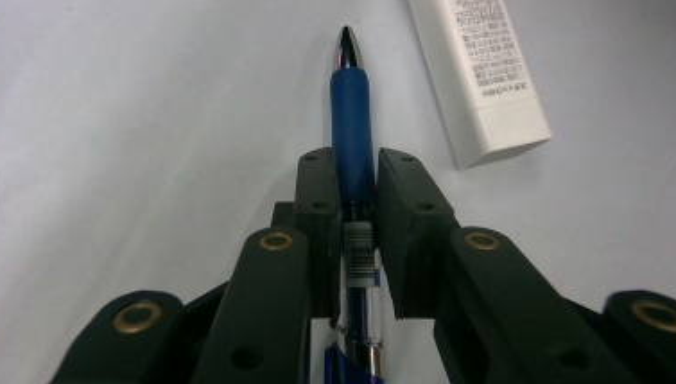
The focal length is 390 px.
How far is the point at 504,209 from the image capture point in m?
0.112

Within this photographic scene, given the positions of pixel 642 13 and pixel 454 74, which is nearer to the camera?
pixel 454 74

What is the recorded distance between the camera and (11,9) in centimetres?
11.5

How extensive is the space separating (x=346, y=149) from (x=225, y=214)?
0.128 ft

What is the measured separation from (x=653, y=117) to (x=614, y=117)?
1.3 centimetres

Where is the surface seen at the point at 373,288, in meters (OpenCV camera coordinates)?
(0.008, 0.022, 0.090)

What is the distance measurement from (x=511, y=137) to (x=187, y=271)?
90 millimetres

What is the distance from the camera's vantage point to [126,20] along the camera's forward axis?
117 mm

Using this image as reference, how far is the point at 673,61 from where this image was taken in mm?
128

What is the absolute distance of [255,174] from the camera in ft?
0.358

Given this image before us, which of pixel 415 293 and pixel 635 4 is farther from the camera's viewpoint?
pixel 635 4

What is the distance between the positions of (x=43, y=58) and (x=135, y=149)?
0.135ft

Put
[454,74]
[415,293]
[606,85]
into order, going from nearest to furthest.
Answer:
[415,293] < [454,74] < [606,85]

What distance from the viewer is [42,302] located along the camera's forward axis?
0.097 meters

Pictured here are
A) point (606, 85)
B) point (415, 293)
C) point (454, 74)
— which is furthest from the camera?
point (606, 85)

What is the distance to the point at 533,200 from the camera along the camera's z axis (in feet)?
0.373

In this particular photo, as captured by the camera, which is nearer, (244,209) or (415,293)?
(415,293)

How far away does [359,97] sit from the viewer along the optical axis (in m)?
0.101

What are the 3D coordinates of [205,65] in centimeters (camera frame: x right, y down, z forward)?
(-4.0, -3.8, 11.5)

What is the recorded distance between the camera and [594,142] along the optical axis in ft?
0.391

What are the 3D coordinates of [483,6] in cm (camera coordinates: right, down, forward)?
(3.7, -4.8, 10.2)
